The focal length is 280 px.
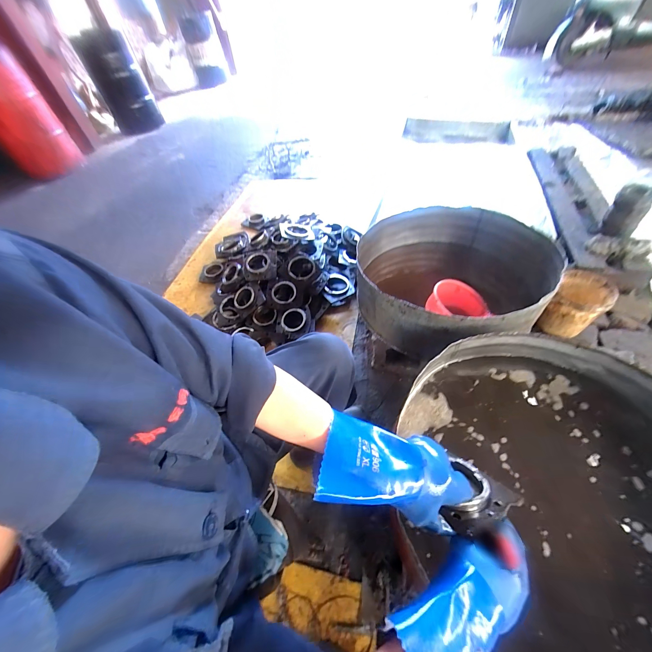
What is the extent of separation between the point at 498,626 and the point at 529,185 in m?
2.139

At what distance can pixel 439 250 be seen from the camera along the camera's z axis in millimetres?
1104

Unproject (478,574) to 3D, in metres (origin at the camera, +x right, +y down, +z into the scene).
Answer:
(0.164, 0.268, 0.297)

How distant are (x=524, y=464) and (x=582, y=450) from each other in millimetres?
117

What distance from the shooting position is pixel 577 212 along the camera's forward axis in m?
1.286

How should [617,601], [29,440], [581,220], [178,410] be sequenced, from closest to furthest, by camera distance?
[29,440]
[178,410]
[617,601]
[581,220]

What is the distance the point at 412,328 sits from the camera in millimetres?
757

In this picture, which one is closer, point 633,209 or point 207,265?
point 633,209

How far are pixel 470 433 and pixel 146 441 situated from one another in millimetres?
573

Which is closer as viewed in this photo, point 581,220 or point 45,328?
point 45,328

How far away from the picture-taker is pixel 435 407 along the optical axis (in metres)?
0.611

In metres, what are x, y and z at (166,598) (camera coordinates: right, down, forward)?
(-0.121, 0.206, 0.208)

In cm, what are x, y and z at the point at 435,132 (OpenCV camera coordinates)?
(74.0, -130.3, 185.6)

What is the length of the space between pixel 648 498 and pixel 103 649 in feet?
2.498

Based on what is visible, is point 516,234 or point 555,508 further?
point 516,234

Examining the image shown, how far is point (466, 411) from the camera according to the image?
0.597 metres

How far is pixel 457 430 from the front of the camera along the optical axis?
22.60 inches

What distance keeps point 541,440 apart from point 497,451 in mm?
93

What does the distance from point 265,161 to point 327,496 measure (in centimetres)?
285.2

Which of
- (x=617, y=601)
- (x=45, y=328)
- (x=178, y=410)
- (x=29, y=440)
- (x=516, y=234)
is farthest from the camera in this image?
(x=516, y=234)

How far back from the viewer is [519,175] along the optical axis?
1.720m

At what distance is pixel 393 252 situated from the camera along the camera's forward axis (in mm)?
1108

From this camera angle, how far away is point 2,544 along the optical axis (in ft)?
0.504
